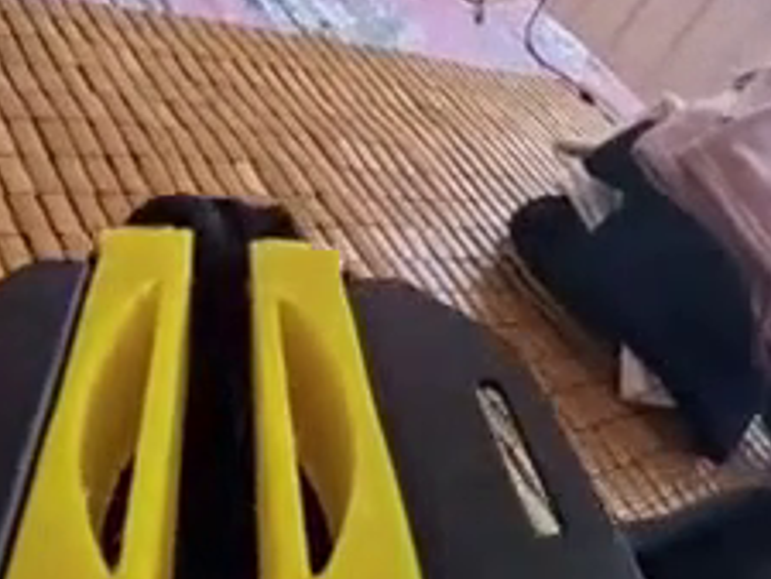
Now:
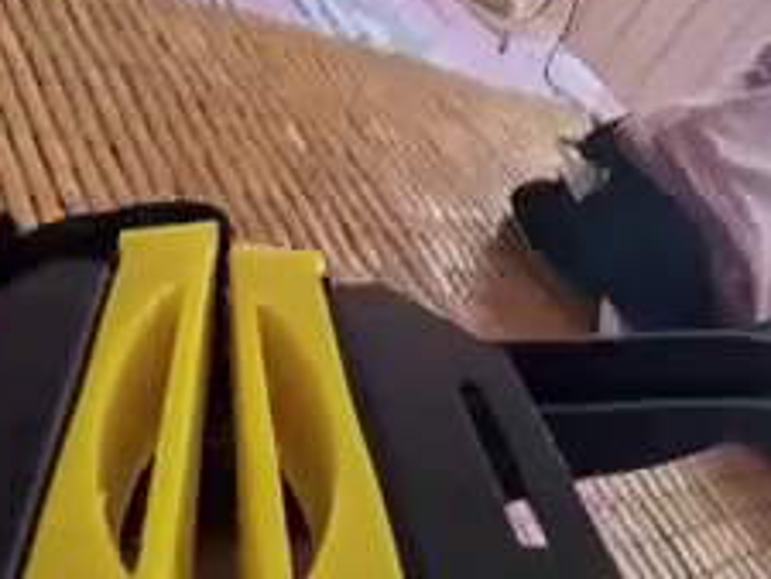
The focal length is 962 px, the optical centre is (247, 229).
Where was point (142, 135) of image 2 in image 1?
[60, 210]
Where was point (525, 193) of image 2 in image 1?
[526, 217]
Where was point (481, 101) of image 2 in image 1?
[464, 92]
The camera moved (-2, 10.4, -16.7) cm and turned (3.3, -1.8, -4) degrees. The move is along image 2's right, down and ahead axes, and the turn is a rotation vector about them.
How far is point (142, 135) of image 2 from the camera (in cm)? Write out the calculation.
Same point in image 1: (60, 210)
Lens distortion: small
Without the rotation = (60, 210) rotated by (-3.3, 1.8, 4) degrees = (91, 253)
Disparity in y = 253 - 135 = 118 px
Pixels from centre = 253 - 229 = 24 px
Depth = (focal length · move down - pixels from centre · move ahead) / disparity = (962 · 10.4 - 24 · (-16.7)) / 118 = (10004.8 - (-400.8)) / 118 = 10405.6 / 118 = 88.2 cm
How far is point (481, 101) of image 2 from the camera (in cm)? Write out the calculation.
Same point in image 1: (464, 92)
Lens distortion: small
Without the rotation = (464, 92) rotated by (-3.3, 1.8, 4) degrees = (502, 164)
Disparity in y = 164 - 101 = 63 px
Pixels from centre = 164 - 229 = -65 px
Depth = (focal length · move down - pixels from centre · move ahead) / disparity = (962 · 10.4 - (-65) · (-16.7)) / 63 = (10004.8 - 1085.5) / 63 = 8919.3 / 63 = 141.6 cm
